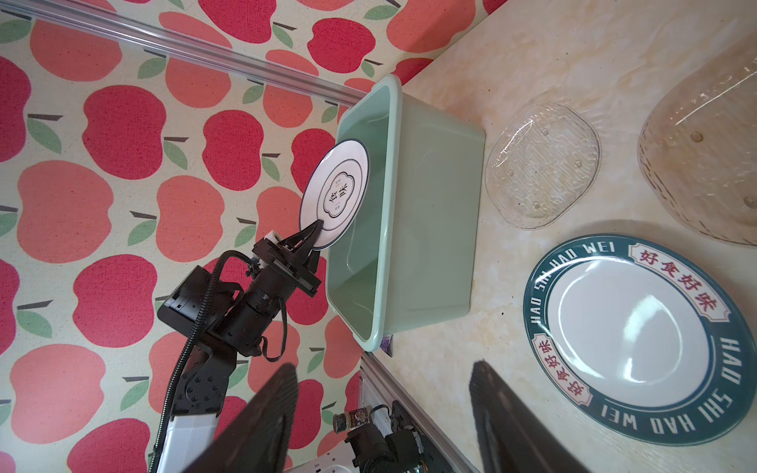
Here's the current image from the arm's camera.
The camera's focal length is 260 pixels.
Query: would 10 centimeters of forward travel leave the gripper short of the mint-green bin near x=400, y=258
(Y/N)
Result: Y
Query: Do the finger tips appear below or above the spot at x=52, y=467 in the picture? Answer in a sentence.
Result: The finger tips appear above the spot at x=52, y=467 in the picture.
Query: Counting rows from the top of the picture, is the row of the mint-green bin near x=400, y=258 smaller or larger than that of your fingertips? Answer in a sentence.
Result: The row number is smaller for the mint-green bin near x=400, y=258.
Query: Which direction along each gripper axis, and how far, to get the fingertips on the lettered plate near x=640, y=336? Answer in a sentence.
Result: It's 25.2 centimeters to the right, 11.9 centimeters down and 12.0 centimeters forward.
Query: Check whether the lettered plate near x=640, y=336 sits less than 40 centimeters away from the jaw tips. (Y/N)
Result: Y
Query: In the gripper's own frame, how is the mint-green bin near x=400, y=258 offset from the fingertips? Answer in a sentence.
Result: You'd move 2.7 centimeters to the right, 11.2 centimeters down and 24.0 centimeters forward.
